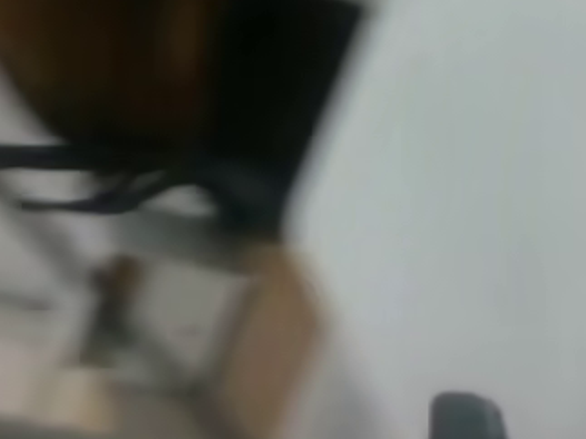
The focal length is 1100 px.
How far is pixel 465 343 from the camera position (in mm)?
537

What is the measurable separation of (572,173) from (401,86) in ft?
0.664

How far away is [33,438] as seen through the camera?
4.999ft

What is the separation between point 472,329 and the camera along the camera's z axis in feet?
1.751

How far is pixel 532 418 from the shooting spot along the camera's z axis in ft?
1.555

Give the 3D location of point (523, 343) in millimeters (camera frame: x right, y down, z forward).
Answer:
(103, 56, 493)

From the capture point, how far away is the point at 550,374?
18.45 inches

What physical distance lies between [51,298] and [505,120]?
315.6 cm

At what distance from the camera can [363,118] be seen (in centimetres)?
71.4

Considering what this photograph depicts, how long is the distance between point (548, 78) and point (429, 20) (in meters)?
0.151

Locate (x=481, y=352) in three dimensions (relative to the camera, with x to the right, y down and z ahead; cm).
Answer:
(8.9, 6.3, 52.2)

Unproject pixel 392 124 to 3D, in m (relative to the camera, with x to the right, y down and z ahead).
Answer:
(0.061, -0.059, 0.673)

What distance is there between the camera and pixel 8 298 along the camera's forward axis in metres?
3.545

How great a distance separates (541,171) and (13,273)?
123.98 inches

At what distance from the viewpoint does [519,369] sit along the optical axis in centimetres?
49.1

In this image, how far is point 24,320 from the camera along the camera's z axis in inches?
139.86

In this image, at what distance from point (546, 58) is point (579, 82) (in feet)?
0.120
